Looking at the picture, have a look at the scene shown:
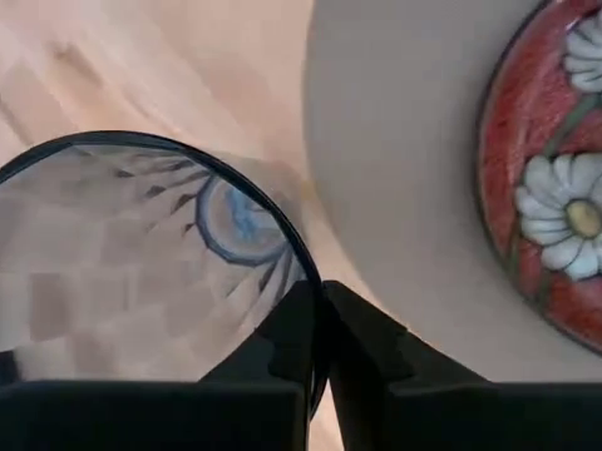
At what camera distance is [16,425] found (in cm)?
3.4

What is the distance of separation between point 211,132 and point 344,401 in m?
0.212

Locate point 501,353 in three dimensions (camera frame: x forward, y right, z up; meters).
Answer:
(0.235, 0.114, -0.074)

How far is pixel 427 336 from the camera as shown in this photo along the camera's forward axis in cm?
24.2

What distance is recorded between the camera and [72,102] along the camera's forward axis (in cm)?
28.0

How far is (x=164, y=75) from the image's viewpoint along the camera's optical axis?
264 mm

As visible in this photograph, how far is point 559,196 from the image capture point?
0.698 feet

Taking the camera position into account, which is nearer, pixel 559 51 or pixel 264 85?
pixel 559 51

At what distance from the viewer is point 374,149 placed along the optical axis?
0.788ft

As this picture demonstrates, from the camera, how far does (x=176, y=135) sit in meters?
0.266

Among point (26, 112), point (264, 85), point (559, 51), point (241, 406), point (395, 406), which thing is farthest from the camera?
point (26, 112)

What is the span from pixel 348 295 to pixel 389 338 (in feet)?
0.080

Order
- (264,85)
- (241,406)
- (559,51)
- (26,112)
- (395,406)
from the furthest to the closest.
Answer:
(26,112)
(264,85)
(559,51)
(395,406)
(241,406)

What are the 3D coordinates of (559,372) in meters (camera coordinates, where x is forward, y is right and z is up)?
(0.230, 0.144, -0.082)

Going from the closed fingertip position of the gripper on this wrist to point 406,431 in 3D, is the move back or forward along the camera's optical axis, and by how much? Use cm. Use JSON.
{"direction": "back", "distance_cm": 5.7}

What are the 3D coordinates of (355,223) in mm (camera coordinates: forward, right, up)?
(246, 32, 1)

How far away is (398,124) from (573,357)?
0.162 m

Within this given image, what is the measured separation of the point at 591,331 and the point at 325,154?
0.166 m

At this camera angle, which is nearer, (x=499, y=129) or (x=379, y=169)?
(x=499, y=129)

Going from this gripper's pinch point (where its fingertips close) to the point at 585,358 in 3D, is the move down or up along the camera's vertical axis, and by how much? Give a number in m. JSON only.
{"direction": "down", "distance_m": 0.053}

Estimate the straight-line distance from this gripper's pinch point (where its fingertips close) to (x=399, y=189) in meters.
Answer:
0.145

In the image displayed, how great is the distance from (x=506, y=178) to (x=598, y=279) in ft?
0.230

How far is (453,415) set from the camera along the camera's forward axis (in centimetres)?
4.2

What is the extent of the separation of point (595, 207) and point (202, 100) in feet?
0.752

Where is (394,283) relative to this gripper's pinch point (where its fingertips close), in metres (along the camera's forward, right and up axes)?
(0.134, 0.050, -0.014)

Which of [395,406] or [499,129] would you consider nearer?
[395,406]

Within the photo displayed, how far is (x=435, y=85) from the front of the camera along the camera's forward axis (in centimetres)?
23.1
